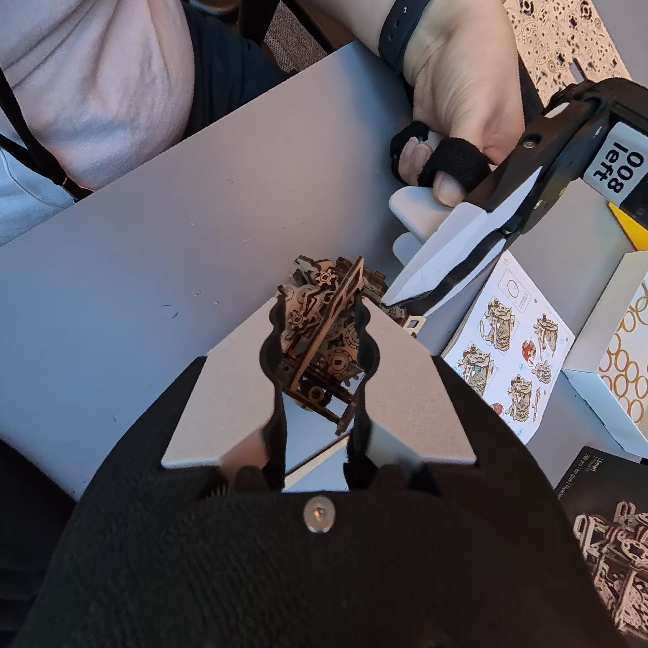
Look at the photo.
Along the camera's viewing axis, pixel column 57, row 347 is 160 mm out.
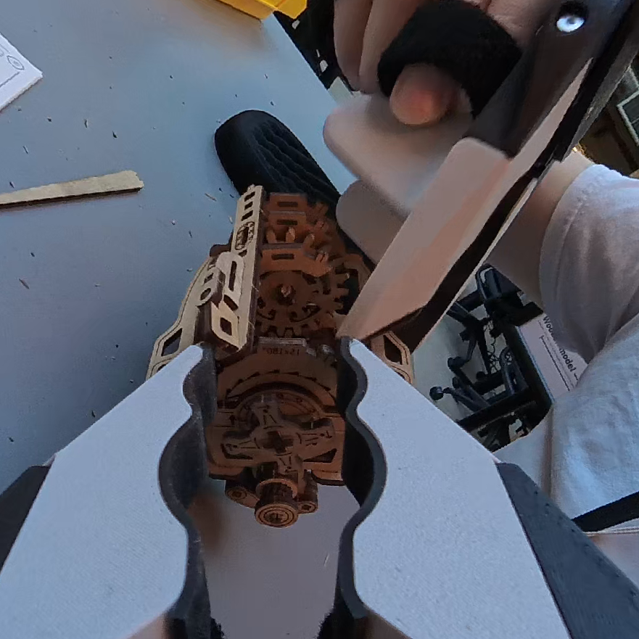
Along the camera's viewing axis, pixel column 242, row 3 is 571 mm out.
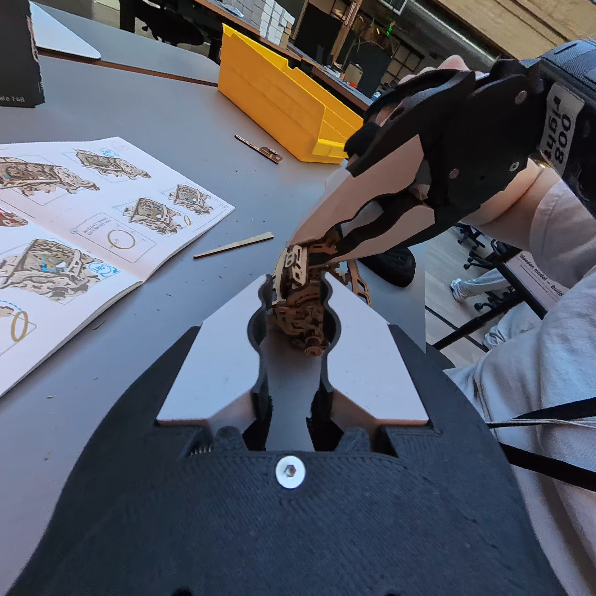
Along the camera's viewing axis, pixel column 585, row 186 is 116 mm out.
